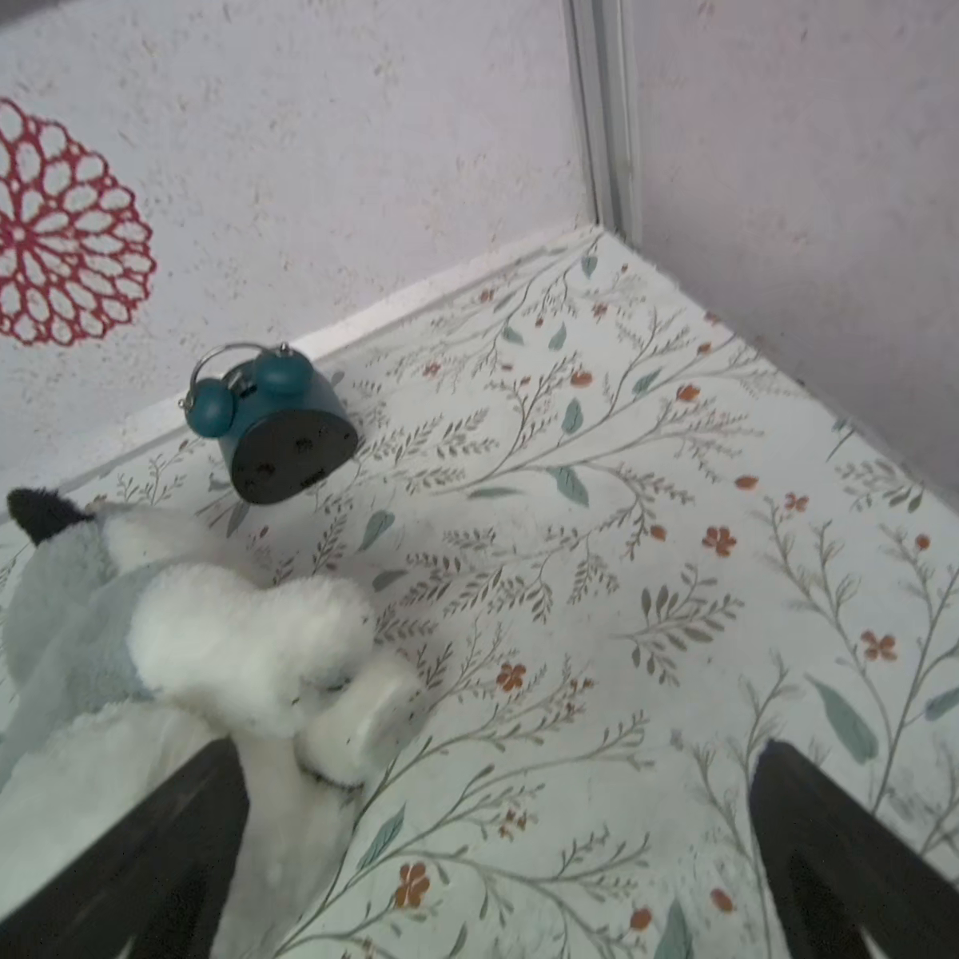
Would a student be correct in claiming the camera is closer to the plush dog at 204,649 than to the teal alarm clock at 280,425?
Yes
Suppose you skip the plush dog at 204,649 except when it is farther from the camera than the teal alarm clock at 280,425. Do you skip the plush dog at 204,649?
Yes
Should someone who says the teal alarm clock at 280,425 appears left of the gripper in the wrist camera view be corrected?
No
